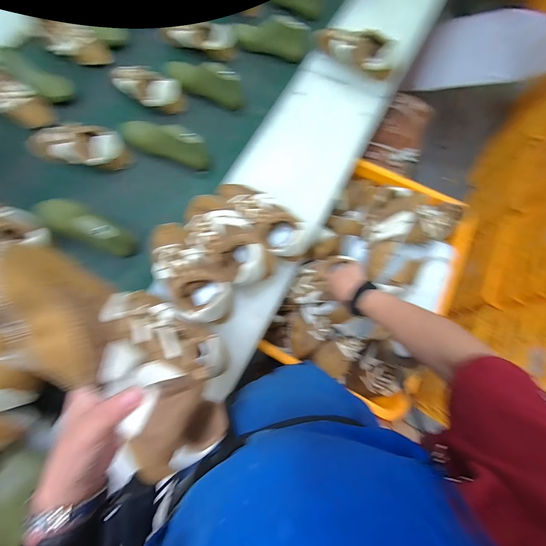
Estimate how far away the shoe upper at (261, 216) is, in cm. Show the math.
Edge pixels: (226, 184), (296, 259)
True size ≈ 21.4 cm
Size in the image = √((296 - 226)² + (259 - 184)²) = 103 px
Focal length ≈ 250 px
Distance = focal length × true size / size in the image = 250 × 21.4 / 103 = 51.9 cm
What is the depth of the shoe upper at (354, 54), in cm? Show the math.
Edge pixels: (316, 31), (392, 68)
True size ≈ 22.4 cm
Size in the image = √((392 - 316)² + (68 - 31)²) = 85 px
Distance = focal length × true size / size in the image = 250 × 22.4 / 85 = 65.9 cm
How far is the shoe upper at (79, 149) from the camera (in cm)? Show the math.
Edge pixels: (27, 139), (131, 155)
True size ≈ 26.7 cm
Size in the image = √((131 - 27)² + (155 - 139)²) = 105 px
Distance = focal length × true size / size in the image = 250 × 26.7 / 105 = 63.6 cm
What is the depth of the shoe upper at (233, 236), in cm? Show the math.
Edge pixels: (188, 205), (268, 276)
True size ≈ 20.4 cm
Size in the image = √((268 - 188)² + (276 - 205)²) = 107 px
Distance = focal length × true size / size in the image = 250 × 20.4 / 107 = 47.7 cm
